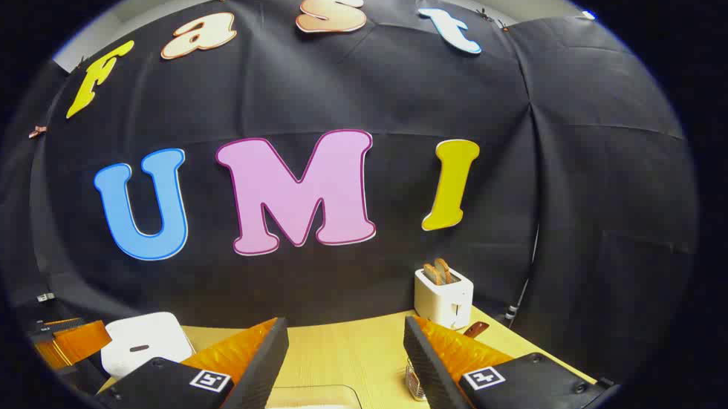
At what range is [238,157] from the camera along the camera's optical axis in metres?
0.468

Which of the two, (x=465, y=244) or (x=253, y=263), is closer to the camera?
(x=253, y=263)

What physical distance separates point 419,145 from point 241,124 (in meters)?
0.445

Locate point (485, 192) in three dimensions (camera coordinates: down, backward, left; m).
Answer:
(-0.050, -0.724, -0.406)

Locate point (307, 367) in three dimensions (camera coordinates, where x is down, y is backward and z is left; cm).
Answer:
(46.1, -45.6, 12.9)

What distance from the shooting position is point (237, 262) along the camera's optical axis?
0.528 metres

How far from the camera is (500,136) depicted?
0.698m

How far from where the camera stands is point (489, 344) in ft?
1.561

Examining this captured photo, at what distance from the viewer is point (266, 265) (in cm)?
55.2

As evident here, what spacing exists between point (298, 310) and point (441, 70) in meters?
0.929

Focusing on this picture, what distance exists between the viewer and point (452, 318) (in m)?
0.556

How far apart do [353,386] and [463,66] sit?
3.528 ft

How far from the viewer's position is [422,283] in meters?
0.666

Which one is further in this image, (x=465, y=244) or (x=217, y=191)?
(x=465, y=244)

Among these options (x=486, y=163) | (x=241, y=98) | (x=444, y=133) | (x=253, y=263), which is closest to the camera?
(x=241, y=98)

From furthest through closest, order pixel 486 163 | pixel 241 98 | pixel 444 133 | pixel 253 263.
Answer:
1. pixel 486 163
2. pixel 444 133
3. pixel 253 263
4. pixel 241 98

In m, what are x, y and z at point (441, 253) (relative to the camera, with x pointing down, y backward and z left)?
(0.176, -0.736, -0.256)

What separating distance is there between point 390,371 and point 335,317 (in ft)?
0.898

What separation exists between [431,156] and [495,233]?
15.22 inches

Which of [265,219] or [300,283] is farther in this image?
[300,283]

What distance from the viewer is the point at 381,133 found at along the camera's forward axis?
1.876 ft

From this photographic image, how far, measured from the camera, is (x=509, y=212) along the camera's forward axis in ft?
2.387

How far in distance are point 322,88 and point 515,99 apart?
2.423ft
